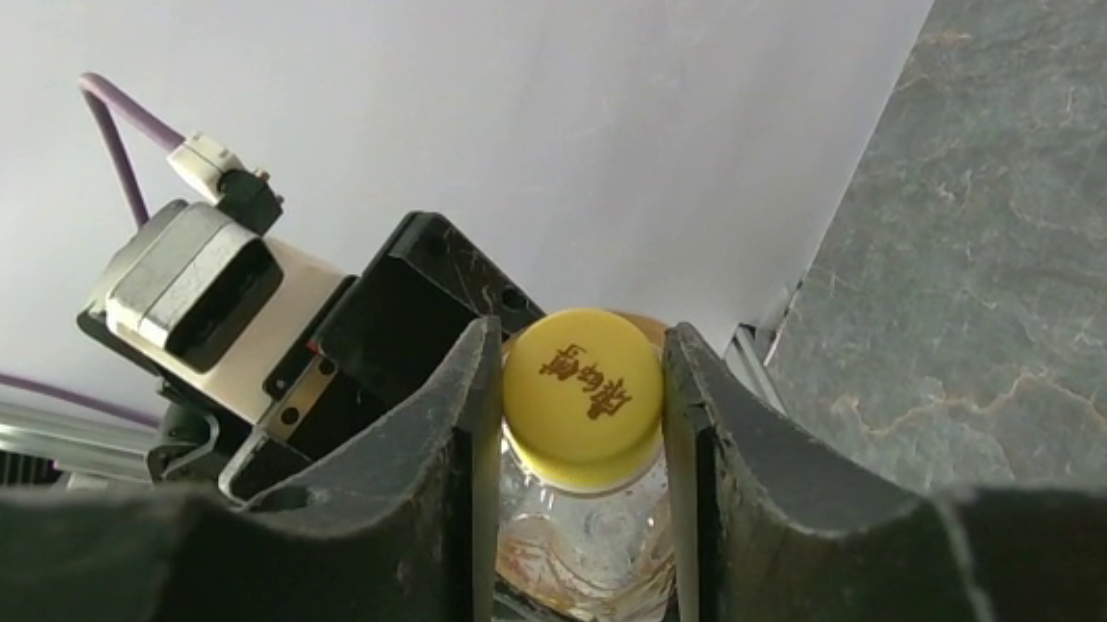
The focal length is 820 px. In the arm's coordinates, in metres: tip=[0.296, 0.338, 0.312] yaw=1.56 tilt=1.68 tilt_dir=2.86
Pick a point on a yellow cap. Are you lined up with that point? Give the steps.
Yellow cap: at (581, 371)
Spot straight below the gripper: right of the picture
Gap right in the picture ≈ 0.010 m, after correcting for the viewing angle (in raw pixels, the point is left of the landing spot)
Gap up in the picture ≈ -0.021 m
Picture right, in the arm's axes = (cos(yaw), sin(yaw)) = (cos(1.56), sin(1.56)) = (0.011, 1.000)
Picture up, in the arm's axes = (-sin(yaw), cos(yaw)) = (-1.000, 0.011)
Move = gap right * picture right + gap up * picture up = 0.010 * (0.011, 1.000) + (-0.021) * (-1.000, 0.011) = (0.021, 0.010) m
New position = tip + move = (0.296, 0.338) + (0.021, 0.010) = (0.317, 0.348) m
Length of the move = sqrt(0.021^2 + 0.010^2) = 0.023 m
Lined up (within 0.02 m)? 0.023 >= 0.02, so no
